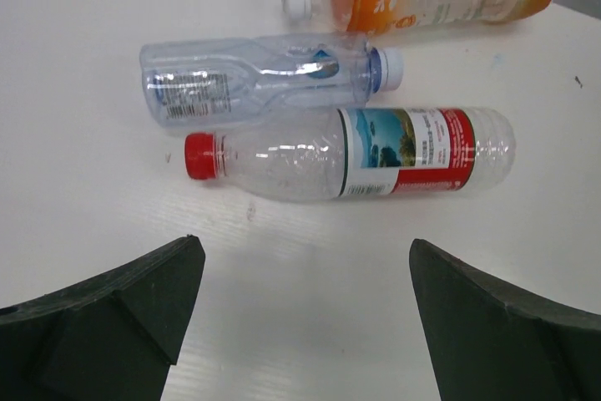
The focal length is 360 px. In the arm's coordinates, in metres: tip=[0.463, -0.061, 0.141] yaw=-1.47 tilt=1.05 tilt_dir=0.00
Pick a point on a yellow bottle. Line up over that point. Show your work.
Yellow bottle: pixel (374, 17)
Spot straight below the gripper: (285, 251)
Error right in the image ≈ 0.058 m
Error up in the image ≈ 0.167 m
Image right, in the arm's axes = (cos(yaw), sin(yaw)) = (cos(-1.47), sin(-1.47)) = (0.101, -0.995)
Image up, in the arm's axes = (-sin(yaw), cos(yaw)) = (0.995, 0.101)
Move = error right × image right + error up × image up = 0.058 × (0.101, -0.995) + 0.167 × (0.995, 0.101) = (0.172, -0.041) m
New position = tip + move = (0.463, -0.061) + (0.172, -0.041) = (0.635, -0.102) m
Length of the move = √(0.172² + (-0.041)²) = 0.177 m
Already lined up (within 0.02 m)? 0.177 ≥ 0.02, so no
